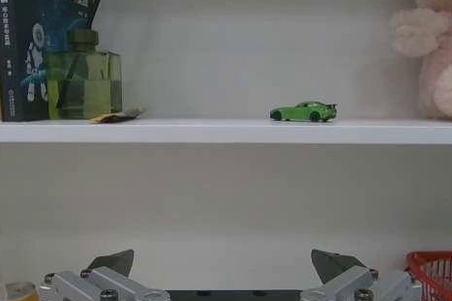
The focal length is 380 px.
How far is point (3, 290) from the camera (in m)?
0.487
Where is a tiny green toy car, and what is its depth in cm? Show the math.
Position in the image: (315, 111)
Edges: (271, 112), (337, 112)
Span in the image = 337 − 271 = 66 px
True span ≈ 7.9 cm
Depth = focal length × true span ÷ span in the image = 380 × 7.9 ÷ 66 = 45.5 cm
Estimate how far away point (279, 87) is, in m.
0.621
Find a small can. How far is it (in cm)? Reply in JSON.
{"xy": [22, 292], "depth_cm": 57.0}
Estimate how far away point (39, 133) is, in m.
0.399
